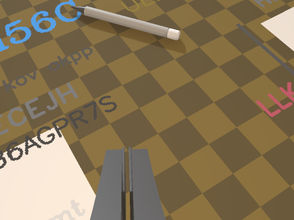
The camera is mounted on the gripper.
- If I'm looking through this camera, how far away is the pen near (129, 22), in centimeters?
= 26.0
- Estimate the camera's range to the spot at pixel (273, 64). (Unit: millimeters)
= 248
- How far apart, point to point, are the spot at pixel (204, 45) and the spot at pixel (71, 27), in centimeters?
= 11.3
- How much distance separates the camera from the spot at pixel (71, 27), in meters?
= 0.266
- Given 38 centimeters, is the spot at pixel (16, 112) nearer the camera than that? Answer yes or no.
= Yes
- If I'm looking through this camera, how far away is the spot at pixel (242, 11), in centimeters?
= 28.0
